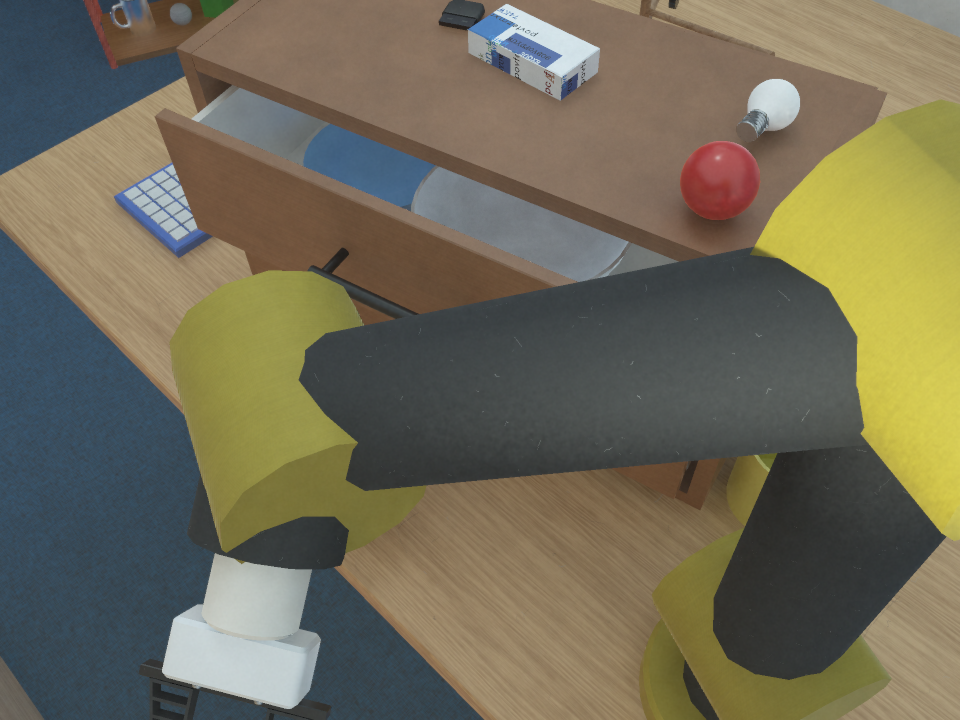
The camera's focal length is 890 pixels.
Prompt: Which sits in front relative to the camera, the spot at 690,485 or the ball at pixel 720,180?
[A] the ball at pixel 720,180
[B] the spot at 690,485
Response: [A] the ball at pixel 720,180

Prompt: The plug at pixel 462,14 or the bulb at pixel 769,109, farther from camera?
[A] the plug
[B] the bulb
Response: [A] the plug

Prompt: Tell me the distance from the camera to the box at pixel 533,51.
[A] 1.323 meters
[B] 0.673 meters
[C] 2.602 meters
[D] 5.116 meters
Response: [B] 0.673 meters

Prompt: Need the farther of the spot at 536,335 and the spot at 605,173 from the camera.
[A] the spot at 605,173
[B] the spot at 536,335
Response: [A] the spot at 605,173

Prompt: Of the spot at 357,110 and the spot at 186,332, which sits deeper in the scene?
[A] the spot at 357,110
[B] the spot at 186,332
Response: [A] the spot at 357,110

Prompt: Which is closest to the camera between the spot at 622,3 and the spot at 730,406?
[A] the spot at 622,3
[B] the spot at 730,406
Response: [B] the spot at 730,406

